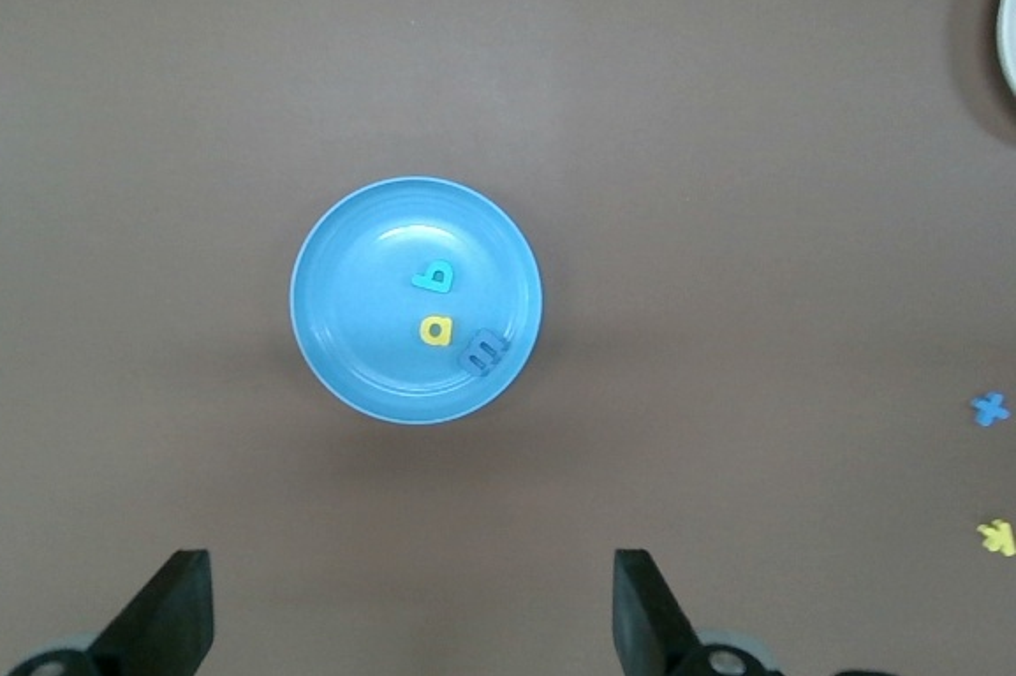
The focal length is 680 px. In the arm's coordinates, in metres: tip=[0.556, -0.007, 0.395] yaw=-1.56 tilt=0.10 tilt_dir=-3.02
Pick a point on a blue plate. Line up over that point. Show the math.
Blue plate: at (414, 300)
Spot straight below the gripper: (440, 294)
Offset right in the picture ~ -0.020 m
Offset up in the picture ~ -0.004 m
Picture right, in the arm's axes = (cos(yaw), sin(yaw)) = (cos(-1.56), sin(-1.56)) = (0.011, -1.000)
Picture up, in the arm's axes = (-sin(yaw), cos(yaw)) = (1.000, 0.011)
Move = offset right * picture right + offset up * picture up = -0.020 * (0.011, -1.000) + (-0.004) * (1.000, 0.011) = (-0.004, 0.020) m
New position = tip + move = (0.556, -0.007) + (-0.004, 0.020) = (0.552, 0.013) m
Length of the move = sqrt((-0.004)**2 + 0.020**2) = 0.02040 m
Already lined up (within 0.02 m)? 0.02040 >= 0.02, so no
